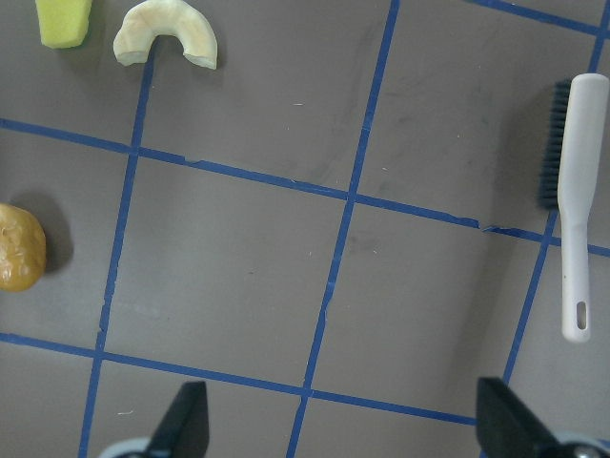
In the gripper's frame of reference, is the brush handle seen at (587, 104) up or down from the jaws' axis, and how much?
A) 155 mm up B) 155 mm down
A
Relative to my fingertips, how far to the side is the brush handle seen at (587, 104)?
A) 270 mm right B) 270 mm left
A
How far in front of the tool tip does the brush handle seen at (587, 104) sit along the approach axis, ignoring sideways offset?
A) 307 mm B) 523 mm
A
